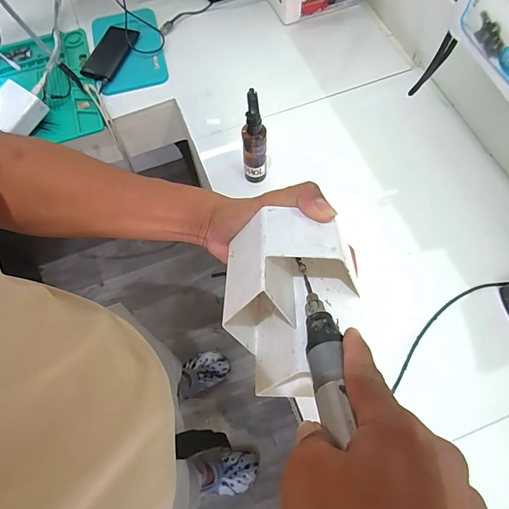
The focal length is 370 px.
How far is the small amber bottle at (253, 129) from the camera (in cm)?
57.7
